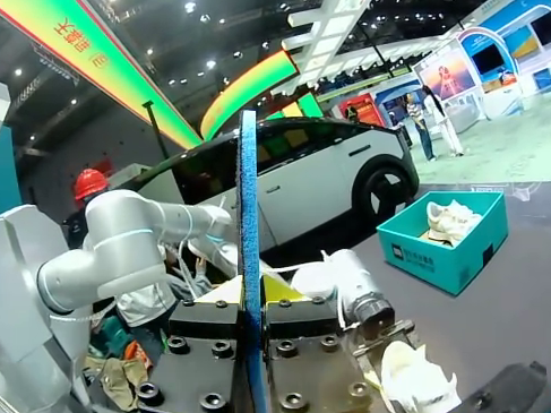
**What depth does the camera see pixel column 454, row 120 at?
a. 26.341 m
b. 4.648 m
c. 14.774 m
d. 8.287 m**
b

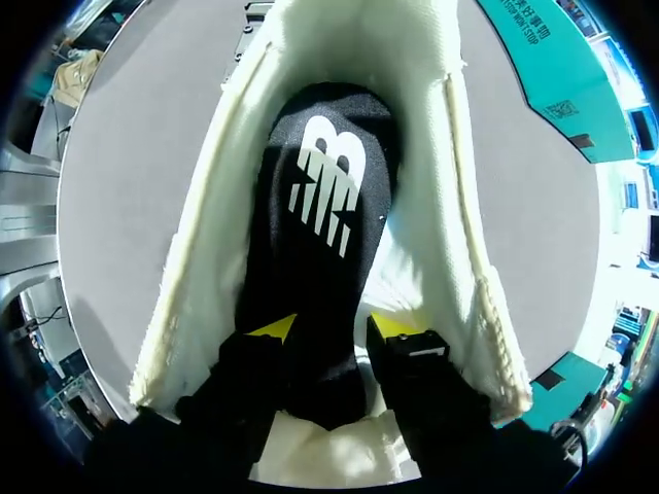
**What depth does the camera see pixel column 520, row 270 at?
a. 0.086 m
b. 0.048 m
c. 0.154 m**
c

